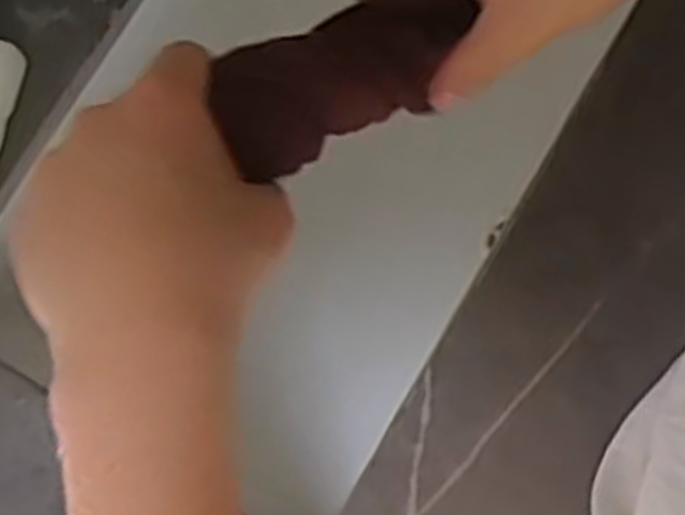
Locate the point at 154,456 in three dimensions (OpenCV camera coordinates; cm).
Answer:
(-4.5, 4.8, 25.3)

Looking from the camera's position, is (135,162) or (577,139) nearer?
(135,162)

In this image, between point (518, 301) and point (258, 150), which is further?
point (518, 301)

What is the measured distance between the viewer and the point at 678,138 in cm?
49.1

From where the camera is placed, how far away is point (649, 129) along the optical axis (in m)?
0.491

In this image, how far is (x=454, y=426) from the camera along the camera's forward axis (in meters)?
0.464

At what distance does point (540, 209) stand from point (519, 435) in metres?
0.102

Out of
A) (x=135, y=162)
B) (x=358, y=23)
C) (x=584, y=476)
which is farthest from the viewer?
(x=584, y=476)

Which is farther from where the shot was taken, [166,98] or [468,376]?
[468,376]

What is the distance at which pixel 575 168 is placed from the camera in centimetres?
49.0

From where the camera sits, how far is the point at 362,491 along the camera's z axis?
0.459m

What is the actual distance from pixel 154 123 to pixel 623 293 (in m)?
0.264

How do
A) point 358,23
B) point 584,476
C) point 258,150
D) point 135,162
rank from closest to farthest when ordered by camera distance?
point 135,162 < point 258,150 < point 358,23 < point 584,476

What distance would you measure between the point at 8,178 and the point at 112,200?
230 mm

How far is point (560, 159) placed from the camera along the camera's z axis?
1.608ft

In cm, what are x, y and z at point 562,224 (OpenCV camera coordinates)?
(9.9, -1.5, 48.6)

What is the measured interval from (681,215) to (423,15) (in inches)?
7.45

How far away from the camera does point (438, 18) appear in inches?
14.23

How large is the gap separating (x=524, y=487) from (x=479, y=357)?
0.058 m

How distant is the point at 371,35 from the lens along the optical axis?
36.2 cm

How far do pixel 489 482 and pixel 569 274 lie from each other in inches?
3.90

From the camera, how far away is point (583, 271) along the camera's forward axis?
48.1cm

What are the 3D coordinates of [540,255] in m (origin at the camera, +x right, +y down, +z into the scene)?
(0.089, -0.001, 0.482)
